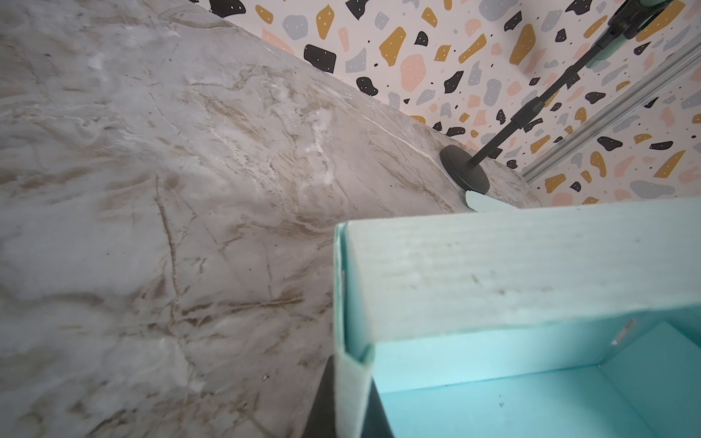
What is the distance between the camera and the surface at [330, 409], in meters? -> 0.067 m
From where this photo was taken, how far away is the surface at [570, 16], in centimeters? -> 43.7 cm
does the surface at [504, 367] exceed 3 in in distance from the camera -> yep
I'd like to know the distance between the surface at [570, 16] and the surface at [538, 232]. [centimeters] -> 61.0 cm
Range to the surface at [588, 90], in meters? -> 0.556 m
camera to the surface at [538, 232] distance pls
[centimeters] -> 7.3 cm
